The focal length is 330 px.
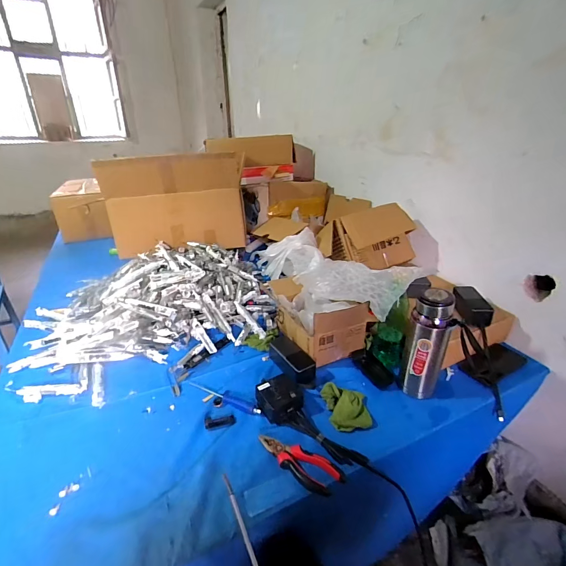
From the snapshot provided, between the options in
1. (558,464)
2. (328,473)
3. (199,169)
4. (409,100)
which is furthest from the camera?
(199,169)

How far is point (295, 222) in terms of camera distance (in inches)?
47.73

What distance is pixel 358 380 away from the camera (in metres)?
0.733

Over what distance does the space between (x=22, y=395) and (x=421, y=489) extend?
99.8 cm

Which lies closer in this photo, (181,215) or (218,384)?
(218,384)

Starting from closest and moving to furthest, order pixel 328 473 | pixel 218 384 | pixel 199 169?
pixel 328 473 → pixel 218 384 → pixel 199 169

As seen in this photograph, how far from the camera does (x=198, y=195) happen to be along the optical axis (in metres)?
1.151

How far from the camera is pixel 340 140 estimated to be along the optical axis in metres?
1.331

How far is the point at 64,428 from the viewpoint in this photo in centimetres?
64.1

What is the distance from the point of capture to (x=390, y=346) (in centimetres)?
74.9

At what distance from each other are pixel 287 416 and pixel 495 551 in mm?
696

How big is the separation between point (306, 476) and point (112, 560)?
29.3cm

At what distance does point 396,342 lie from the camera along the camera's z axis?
772 mm

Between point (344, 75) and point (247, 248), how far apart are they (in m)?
0.779

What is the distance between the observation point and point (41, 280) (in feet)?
4.149

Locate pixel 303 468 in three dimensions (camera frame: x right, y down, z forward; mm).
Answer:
(34, 314, 553)

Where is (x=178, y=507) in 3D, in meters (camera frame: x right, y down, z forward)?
(-0.159, 0.344, 0.499)

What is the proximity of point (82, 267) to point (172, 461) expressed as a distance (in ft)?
3.527

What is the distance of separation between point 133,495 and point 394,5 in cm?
141.5

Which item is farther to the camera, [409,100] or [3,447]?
[409,100]

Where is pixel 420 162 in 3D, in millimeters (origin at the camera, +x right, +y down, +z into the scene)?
(422, -368, 999)

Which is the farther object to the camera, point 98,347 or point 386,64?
point 386,64

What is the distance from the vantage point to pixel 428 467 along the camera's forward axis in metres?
0.883
